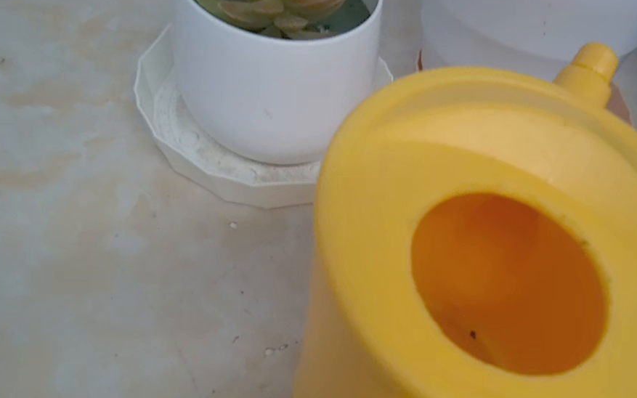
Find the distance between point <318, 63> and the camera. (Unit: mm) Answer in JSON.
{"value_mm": 194}
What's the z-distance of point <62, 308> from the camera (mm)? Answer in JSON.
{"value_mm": 196}
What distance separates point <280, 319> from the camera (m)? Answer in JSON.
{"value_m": 0.202}
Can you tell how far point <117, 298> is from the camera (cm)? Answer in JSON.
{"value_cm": 20.1}
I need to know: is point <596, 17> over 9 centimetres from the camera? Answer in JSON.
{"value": true}
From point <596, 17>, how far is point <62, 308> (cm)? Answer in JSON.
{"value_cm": 23.7}
